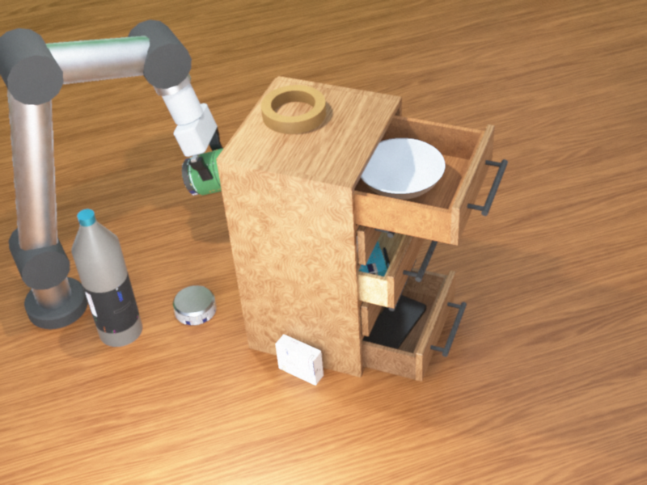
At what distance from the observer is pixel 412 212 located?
151.4cm

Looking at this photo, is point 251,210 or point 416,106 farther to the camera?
point 416,106

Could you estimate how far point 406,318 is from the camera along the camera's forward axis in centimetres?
189.1

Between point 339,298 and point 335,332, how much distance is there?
9.5 cm

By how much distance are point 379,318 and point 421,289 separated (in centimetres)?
11.1

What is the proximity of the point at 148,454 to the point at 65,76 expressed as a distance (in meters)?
0.680

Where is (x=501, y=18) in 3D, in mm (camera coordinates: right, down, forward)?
(500, -630, 2723)

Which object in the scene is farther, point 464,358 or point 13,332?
point 13,332

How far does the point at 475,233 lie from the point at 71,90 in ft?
3.891

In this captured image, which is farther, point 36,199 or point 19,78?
point 36,199

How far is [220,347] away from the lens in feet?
6.210

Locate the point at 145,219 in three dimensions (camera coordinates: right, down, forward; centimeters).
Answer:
(-40.3, -5.2, 218.6)

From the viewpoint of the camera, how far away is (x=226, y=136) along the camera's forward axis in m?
2.397

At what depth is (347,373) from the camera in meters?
1.825

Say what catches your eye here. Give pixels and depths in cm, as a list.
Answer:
- bowl (403, 168): 166.0 cm
- can (194, 305): 193.3 cm

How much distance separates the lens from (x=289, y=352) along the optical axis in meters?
1.791

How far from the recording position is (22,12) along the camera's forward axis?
9.559 ft

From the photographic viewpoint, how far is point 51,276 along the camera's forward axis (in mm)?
1874
